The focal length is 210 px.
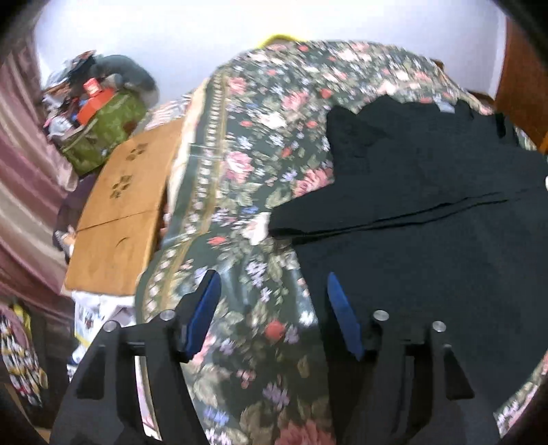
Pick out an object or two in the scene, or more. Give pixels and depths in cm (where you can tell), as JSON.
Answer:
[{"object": "black T-shirt", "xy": [428, 240], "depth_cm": 12.6}, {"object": "floral bedspread", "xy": [260, 164], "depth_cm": 34.8}, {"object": "wooden board", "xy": [123, 212], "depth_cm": 37.2}, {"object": "green bag", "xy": [103, 130]}]

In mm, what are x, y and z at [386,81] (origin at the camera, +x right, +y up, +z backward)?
(237, 298, -329)

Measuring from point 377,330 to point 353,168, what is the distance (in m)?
0.152

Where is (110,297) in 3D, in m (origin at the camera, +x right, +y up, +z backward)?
(-0.290, -0.135, -0.268)

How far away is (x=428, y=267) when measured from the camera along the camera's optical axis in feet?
0.379

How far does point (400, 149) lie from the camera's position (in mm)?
171

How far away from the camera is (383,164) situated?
0.172 metres

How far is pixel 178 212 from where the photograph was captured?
28.1 cm

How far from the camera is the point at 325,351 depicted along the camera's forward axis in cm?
12.5

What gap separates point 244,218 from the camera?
11.39 inches

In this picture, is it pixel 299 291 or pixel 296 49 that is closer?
pixel 299 291

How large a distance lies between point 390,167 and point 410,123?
7.7 centimetres

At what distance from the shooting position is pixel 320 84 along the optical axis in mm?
382

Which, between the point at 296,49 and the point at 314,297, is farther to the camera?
the point at 296,49

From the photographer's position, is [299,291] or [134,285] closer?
[299,291]

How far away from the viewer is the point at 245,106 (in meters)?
0.415

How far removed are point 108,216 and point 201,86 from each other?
1.452ft

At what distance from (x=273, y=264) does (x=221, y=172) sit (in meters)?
0.205
